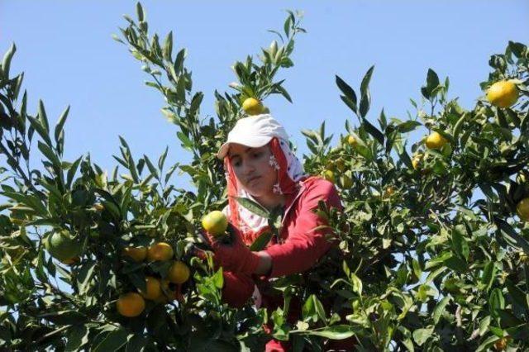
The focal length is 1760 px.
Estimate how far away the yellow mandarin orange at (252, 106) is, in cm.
582.8
